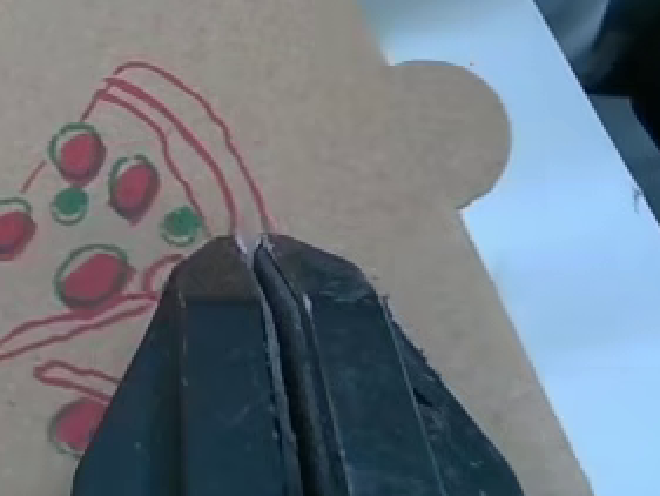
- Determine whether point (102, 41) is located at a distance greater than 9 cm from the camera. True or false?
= True.
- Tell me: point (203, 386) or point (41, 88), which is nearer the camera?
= point (203, 386)
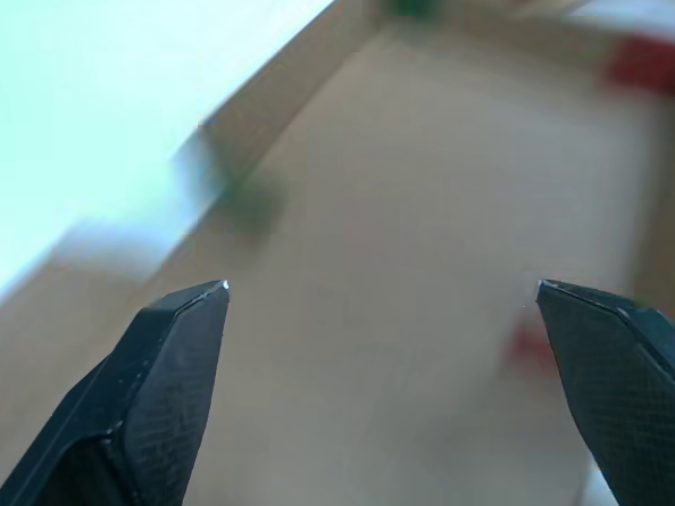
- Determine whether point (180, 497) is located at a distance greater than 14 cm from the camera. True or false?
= False.
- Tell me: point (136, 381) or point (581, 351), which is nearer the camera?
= point (136, 381)
